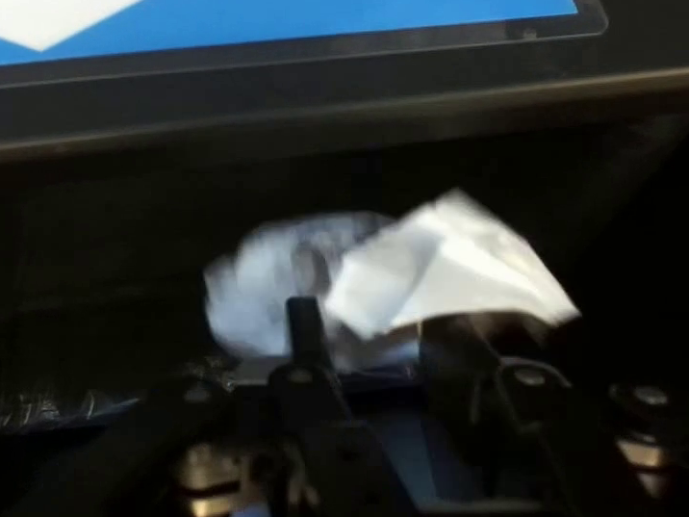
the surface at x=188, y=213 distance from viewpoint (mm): 557
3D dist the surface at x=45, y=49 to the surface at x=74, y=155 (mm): 30
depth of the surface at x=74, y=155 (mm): 165
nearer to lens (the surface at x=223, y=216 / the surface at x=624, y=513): surface at x=624, y=513
